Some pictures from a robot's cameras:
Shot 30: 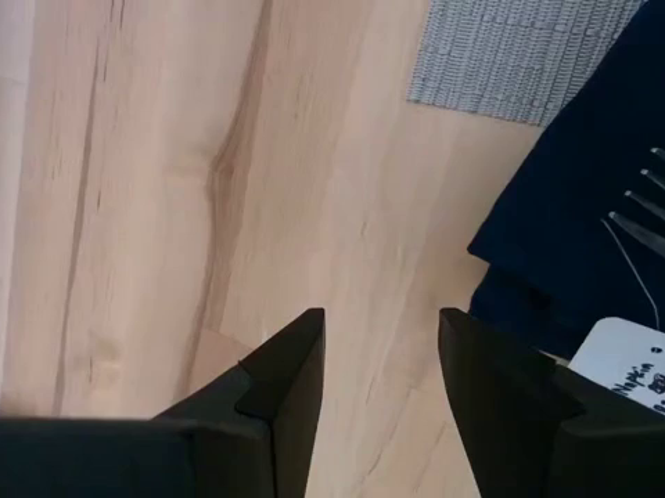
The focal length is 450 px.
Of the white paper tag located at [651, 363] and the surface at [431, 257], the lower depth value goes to the white paper tag located at [651, 363].
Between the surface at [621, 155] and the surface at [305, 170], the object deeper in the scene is the surface at [305, 170].
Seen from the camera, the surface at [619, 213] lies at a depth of 11.8 cm.
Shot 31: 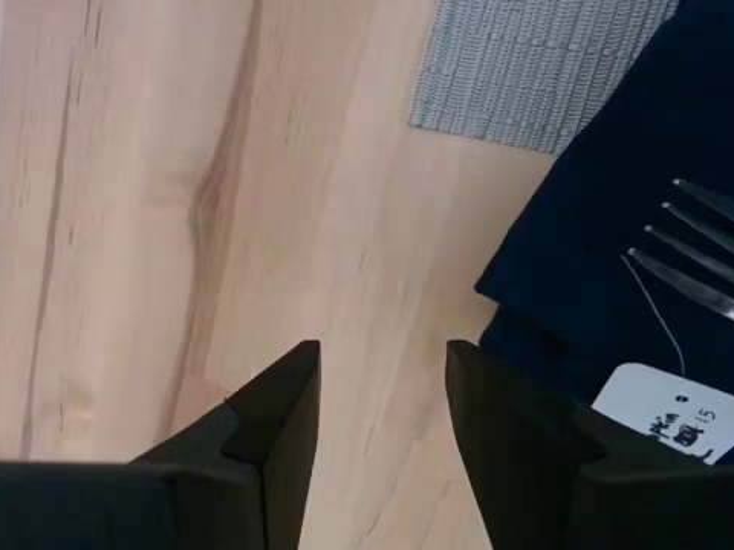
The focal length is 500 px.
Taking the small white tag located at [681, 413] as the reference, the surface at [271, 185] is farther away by 4.9 cm.
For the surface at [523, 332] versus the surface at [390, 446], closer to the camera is the surface at [523, 332].
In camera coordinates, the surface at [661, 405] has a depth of 14.1 cm.
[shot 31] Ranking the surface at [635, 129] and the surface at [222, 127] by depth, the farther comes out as the surface at [222, 127].
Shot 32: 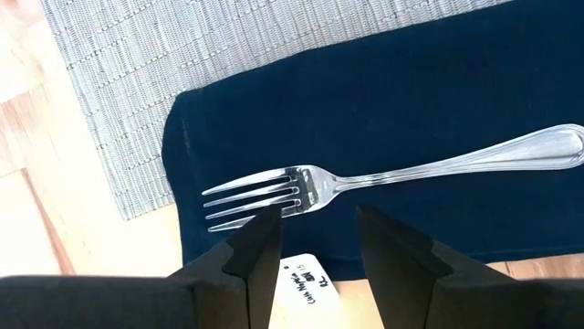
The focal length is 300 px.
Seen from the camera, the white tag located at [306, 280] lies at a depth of 16.6 cm.
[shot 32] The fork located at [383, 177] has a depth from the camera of 16.0 cm.
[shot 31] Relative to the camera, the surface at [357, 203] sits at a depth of 18.0 cm.
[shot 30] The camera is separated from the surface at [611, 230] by 12.8 cm.
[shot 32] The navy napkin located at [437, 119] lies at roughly 15.3 cm from the camera.
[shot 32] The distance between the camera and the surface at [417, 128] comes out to 15.5 cm.
